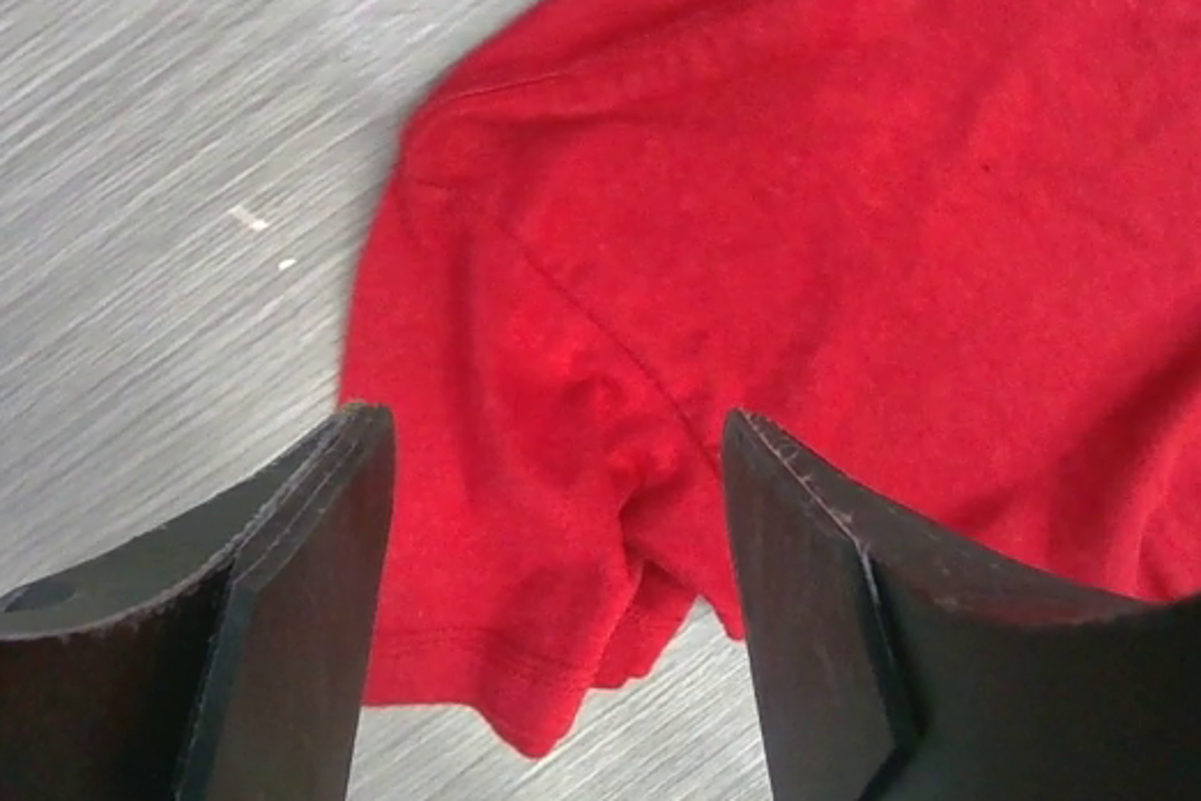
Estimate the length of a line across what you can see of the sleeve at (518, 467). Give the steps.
Actual span ≈ 16.8 cm
Endpoints: (498, 227), (542, 753)
Span in the image = √((542 − 498)² + (753 − 227)²) = 528 px
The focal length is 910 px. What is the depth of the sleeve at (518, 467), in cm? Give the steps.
Depth = focal length × actual span / span in the image = 910 × 16.8 / 528 = 29.0 cm
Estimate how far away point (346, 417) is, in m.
0.13
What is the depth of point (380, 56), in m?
0.27
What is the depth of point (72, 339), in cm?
27.5
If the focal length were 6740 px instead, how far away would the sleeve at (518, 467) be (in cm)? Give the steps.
Depth = focal length × actual span / span in the image = 6740 × 16.8 / 528 = 214.5 cm
